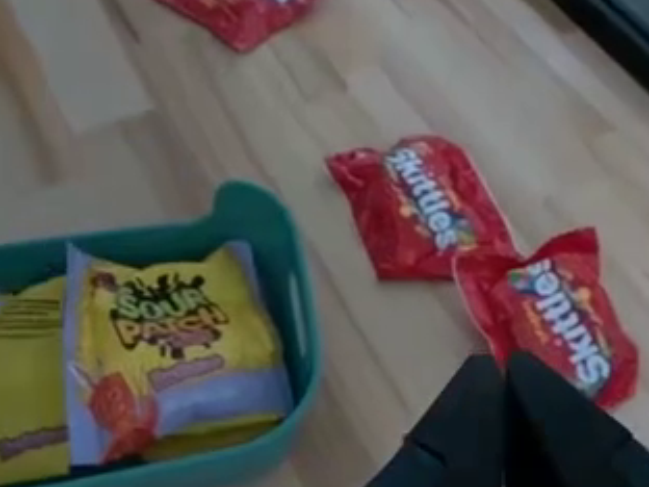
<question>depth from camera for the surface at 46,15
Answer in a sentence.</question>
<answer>It's 15.7 inches away.</answer>
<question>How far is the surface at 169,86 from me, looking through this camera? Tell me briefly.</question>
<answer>Maybe 14.5 inches.</answer>
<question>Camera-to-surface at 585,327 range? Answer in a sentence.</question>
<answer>I'd say 10.5 inches.</answer>
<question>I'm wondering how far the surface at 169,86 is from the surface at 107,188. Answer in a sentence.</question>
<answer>My estimate is 2.8 inches.</answer>
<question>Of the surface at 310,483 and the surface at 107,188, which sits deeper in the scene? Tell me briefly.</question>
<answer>Probably the surface at 107,188.</answer>
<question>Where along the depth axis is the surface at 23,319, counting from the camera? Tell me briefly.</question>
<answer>Maybe 10.1 inches.</answer>
